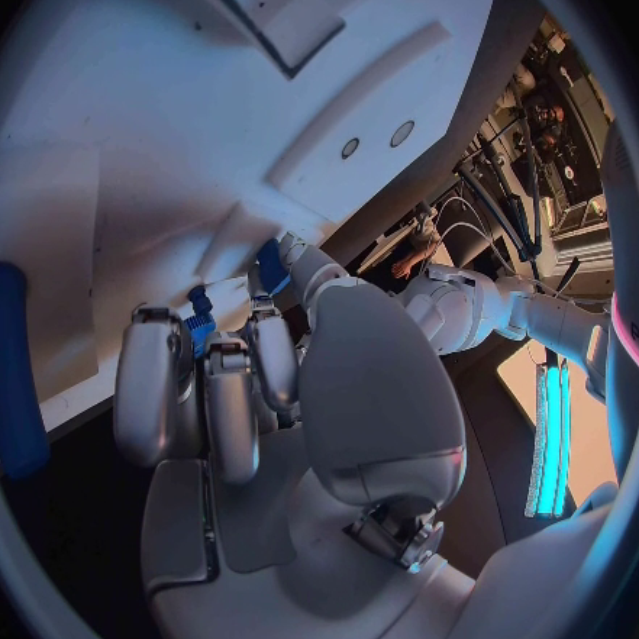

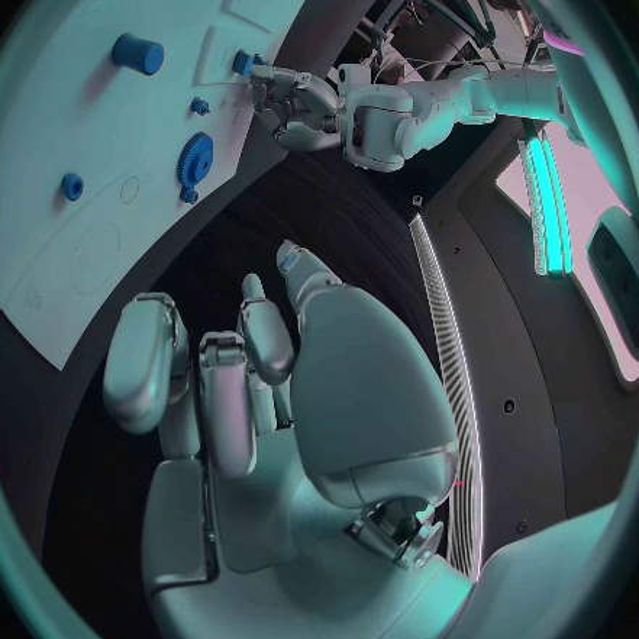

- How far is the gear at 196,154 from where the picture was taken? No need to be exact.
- 169mm
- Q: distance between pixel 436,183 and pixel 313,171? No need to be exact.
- 2144mm
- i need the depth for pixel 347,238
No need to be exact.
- 1364mm
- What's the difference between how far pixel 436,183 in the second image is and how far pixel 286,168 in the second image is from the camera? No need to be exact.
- 1124mm
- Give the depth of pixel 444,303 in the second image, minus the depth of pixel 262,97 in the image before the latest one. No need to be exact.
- 1687mm
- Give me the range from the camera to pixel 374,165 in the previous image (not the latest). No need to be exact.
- 129mm
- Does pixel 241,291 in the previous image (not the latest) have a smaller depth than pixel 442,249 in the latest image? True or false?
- true
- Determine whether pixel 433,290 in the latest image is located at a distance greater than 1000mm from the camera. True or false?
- true
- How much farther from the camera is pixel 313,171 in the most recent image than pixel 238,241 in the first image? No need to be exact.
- 1450mm
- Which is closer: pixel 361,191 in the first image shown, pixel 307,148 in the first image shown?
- pixel 307,148 in the first image shown
